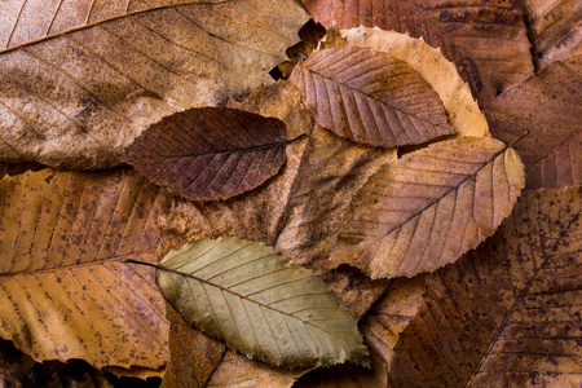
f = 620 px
| 3D dist the reddish brown leaf at [210, 151] to the surface at [102, 214] (centimeters) | 4.5 |
| the reddish brown leaf at [210, 151] distance from lens (centimeters) | 21.2 |
| distance camera to the surface at [102, 214] (centimeters) | 22.0 |
| estimated depth of the leaf with serrated edge at [259, 304] (centimeters) | 19.7 |
| measured depth of the surface at [166, 269] (centimeters) | 20.3 |
| the leaf with serrated edge at [259, 304] distance from the surface at [364, 60] (centimeters) | 9.4 |
